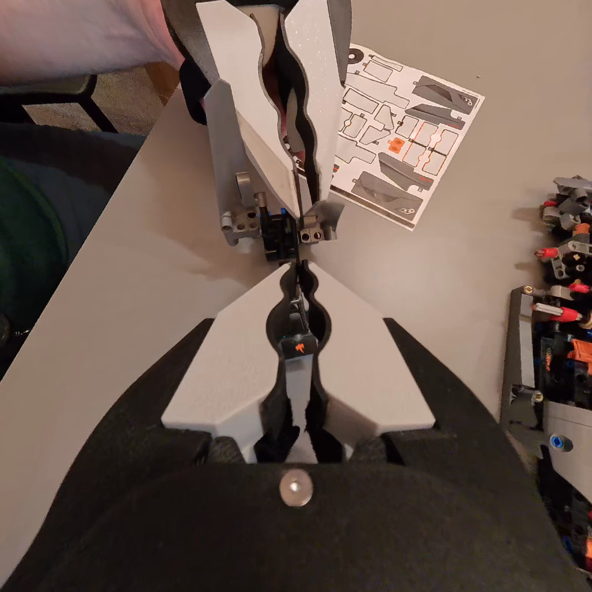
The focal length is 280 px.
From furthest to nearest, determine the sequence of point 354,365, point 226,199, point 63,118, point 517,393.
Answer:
point 63,118 → point 517,393 → point 226,199 → point 354,365

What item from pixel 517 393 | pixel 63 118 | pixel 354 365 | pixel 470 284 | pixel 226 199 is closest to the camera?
pixel 354 365

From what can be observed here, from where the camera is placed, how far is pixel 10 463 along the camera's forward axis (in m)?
0.192

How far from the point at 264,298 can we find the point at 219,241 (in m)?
0.143

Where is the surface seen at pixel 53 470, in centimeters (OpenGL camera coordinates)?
(-15.9, -11.4, -19.0)

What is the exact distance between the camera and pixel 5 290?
0.697 ft

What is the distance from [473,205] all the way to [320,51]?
0.556ft

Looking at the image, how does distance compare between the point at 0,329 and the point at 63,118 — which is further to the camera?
the point at 63,118

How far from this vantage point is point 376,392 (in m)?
0.071

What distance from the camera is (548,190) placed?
0.233 meters

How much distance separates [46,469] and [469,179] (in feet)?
1.247

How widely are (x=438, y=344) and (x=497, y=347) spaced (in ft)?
0.135

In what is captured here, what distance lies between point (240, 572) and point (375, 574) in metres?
0.019

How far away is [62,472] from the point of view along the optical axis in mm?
190

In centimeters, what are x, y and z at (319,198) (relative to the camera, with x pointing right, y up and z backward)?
(1.2, 5.3, -15.2)

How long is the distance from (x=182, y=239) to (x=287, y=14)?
0.159m

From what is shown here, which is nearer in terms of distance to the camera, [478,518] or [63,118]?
[478,518]

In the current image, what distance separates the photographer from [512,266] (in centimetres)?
21.7

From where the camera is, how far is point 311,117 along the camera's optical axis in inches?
5.59

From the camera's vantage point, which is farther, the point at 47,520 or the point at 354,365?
the point at 354,365

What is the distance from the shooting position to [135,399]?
2.73 inches

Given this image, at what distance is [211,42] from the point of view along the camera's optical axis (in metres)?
0.127

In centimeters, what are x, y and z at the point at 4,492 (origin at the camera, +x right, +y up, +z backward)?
(-18.8, -12.6, -18.8)
